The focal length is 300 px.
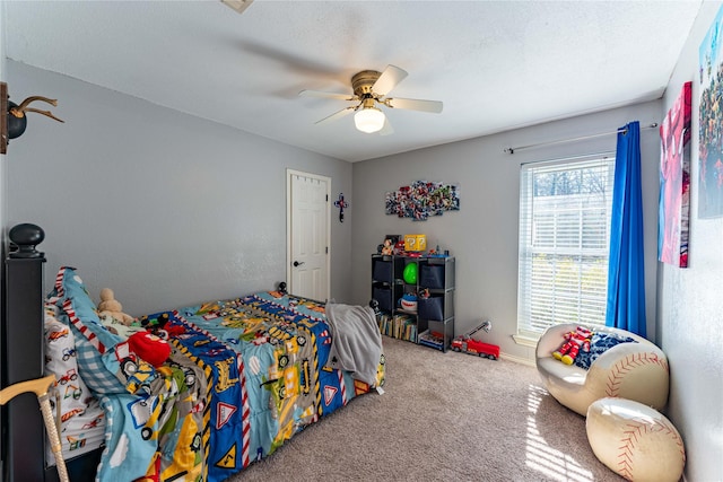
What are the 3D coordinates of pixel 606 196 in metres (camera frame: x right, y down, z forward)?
(2.20, -0.40, 2.66)

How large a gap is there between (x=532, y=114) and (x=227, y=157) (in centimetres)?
303

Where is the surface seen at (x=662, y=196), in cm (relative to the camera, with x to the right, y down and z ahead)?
(212, -31, 208)

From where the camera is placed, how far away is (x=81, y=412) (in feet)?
4.09

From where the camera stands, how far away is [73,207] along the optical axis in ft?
7.10

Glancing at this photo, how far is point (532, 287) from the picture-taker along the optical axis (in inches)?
122

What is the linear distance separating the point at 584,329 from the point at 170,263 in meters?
3.64

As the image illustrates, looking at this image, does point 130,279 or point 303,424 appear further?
point 130,279

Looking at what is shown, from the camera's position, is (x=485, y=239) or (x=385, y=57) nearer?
(x=385, y=57)

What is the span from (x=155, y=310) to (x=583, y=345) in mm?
3596

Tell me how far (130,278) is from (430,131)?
3.16 metres

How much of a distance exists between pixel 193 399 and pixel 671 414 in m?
2.84

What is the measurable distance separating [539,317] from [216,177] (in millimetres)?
3615

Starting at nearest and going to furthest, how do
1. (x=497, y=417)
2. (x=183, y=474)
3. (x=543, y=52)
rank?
(x=183, y=474)
(x=543, y=52)
(x=497, y=417)

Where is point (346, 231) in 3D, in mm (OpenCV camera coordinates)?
(-236, -140, 4566)

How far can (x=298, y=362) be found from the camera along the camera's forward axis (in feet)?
6.74

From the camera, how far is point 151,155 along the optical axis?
8.39ft

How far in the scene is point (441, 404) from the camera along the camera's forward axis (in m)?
2.37

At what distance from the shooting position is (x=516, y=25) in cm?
158

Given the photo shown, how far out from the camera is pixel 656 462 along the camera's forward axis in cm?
152

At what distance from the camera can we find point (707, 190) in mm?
1209

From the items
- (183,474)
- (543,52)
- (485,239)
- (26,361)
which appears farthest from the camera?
(485,239)
